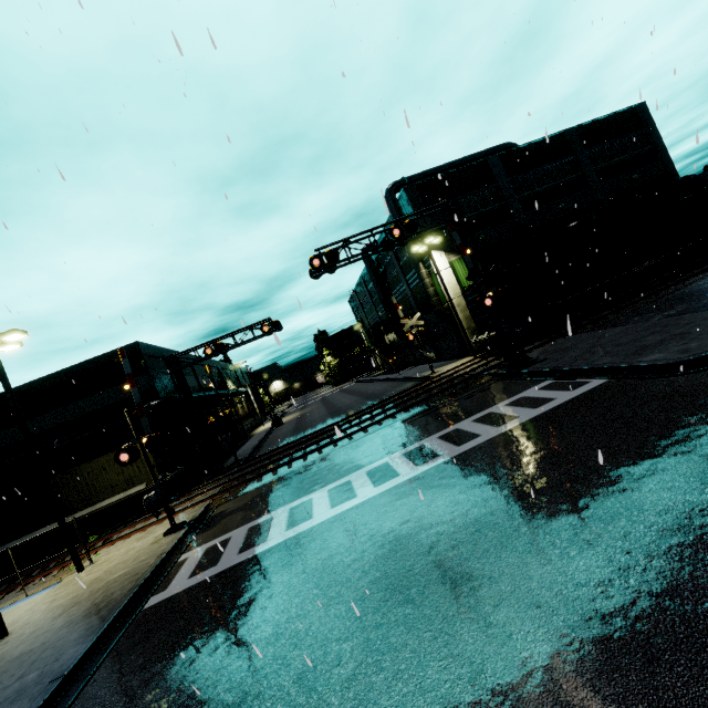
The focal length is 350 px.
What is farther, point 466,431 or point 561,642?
point 466,431

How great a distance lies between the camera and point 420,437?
13445 mm

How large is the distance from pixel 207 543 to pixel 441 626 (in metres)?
9.74

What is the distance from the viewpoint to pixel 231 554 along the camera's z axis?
994cm

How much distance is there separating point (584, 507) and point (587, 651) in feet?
8.47

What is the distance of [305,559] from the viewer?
7883mm

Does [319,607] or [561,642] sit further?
[319,607]

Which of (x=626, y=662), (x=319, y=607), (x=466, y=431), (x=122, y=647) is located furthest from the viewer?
(x=466, y=431)

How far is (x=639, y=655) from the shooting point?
10.9ft

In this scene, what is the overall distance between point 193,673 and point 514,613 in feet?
17.0

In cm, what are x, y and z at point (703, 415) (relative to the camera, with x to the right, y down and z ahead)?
(676, 119, 686)

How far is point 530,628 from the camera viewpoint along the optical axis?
13.3 feet

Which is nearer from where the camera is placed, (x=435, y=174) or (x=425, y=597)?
(x=425, y=597)

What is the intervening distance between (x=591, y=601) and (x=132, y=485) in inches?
912

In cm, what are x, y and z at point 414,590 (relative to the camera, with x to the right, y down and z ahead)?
(93, 365, 547)

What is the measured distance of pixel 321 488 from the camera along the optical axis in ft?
40.8

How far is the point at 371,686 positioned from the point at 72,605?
11.2m

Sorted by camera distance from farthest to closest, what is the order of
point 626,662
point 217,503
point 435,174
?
point 435,174 > point 217,503 > point 626,662

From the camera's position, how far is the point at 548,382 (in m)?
13.6

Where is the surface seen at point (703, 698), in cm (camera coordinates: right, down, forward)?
(281, 277, 285)

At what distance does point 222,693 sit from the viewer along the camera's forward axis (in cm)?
505

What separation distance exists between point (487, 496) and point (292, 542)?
5.02m

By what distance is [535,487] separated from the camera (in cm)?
684
